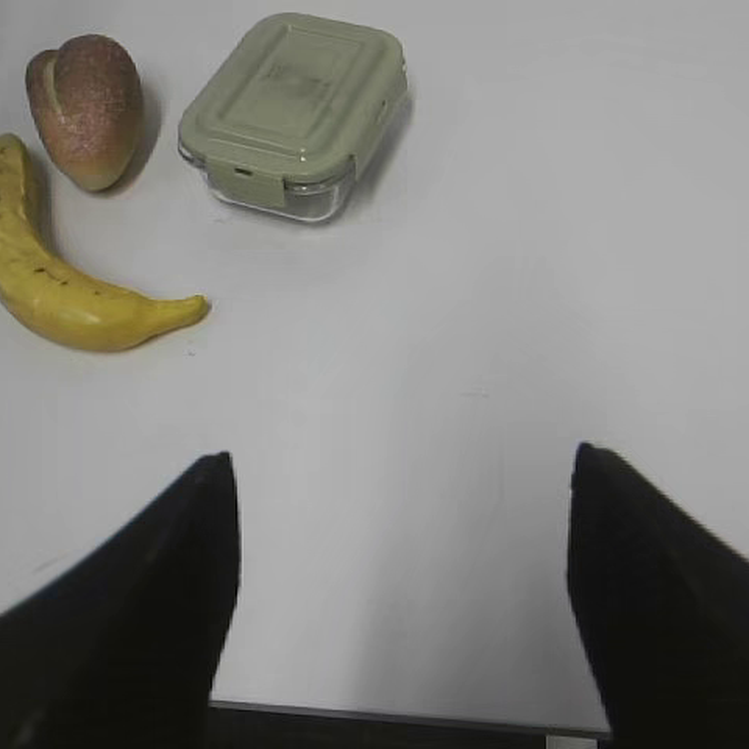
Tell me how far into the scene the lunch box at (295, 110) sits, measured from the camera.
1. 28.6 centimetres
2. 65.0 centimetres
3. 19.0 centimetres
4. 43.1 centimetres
4
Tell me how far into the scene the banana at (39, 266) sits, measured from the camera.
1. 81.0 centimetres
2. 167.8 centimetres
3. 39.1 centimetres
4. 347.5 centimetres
3
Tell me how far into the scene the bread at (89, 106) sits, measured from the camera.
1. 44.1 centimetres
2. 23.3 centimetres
1
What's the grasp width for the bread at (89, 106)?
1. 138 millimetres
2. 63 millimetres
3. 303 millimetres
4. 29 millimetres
2
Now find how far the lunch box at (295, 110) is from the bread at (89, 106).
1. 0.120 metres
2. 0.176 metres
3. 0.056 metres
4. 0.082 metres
1
